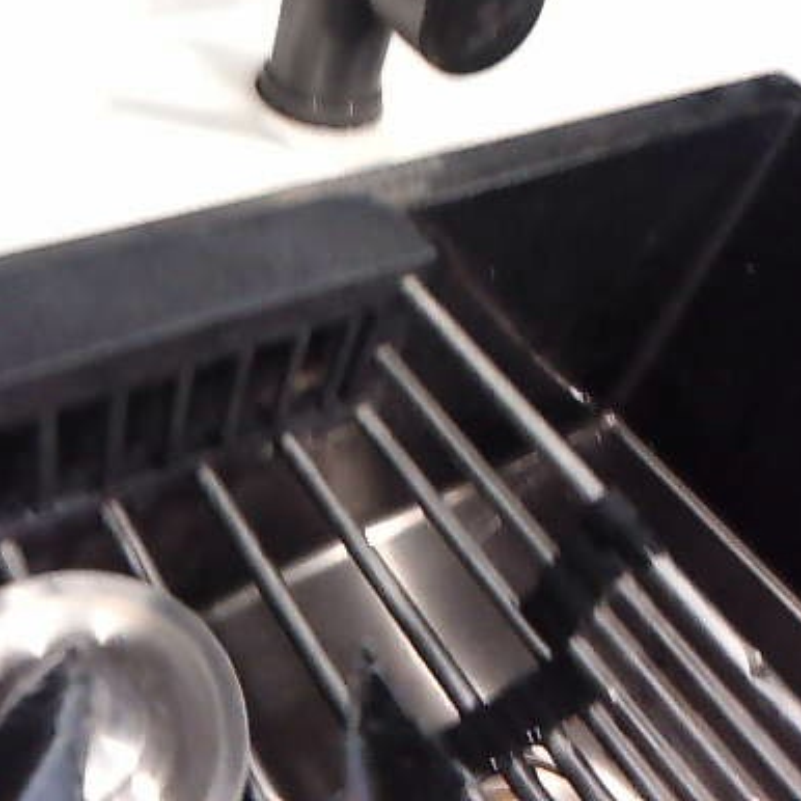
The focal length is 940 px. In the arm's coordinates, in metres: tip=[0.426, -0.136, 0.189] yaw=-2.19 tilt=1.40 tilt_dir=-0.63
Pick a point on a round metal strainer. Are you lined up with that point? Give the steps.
Round metal strainer: at (167, 687)
Spot straight below the gripper: below the image
Offset right in the image ≈ -0.012 m
Offset up in the image ≈ 0.075 m
Image right, in the arm's axes = (cos(yaw), sin(yaw)) = (cos(-2.19), sin(-2.19)) = (-0.580, -0.814)
Image up, in the arm's axes = (-sin(yaw), cos(yaw)) = (0.814, -0.580)
Move = offset right × image right + offset up × image up = -0.012 × (-0.580, -0.814) + 0.075 × (0.814, -0.580) = (0.068, -0.034) m
Target = tip + move = (0.426, -0.136) + (0.068, -0.034) = (0.494, -0.170) m
Distance to move = √(0.068² + (-0.034)²) = 0.076 m
Lined up (within 0.02 m)? 0.076 ≥ 0.02, so no
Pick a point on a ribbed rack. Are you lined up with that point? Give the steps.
Ribbed rack: at (440, 505)
Spot straight below the gripper: below the image
Offset right in the image ≈ 0.067 m
Offset up in the image ≈ 0.150 m
Image right, in the arm's axes = (cos(yaw), sin(yaw)) = (cos(-2.19), sin(-2.19)) = (-0.580, -0.814)
Image up, in the arm's axes = (-sin(yaw), cos(yaw)) = (0.814, -0.580)
Move = offset right × image right + offset up × image up = 0.067 × (-0.580, -0.814) + 0.150 × (0.814, -0.580) = (0.083, -0.142) m
Target = tip + move = (0.426, -0.136) + (0.083, -0.142) = (0.509, -0.278) m
Distance to move = √(0.083² + (-0.142)²) = 0.164 m
Lined up (within 0.02 m)? 0.164 ≥ 0.02, so no
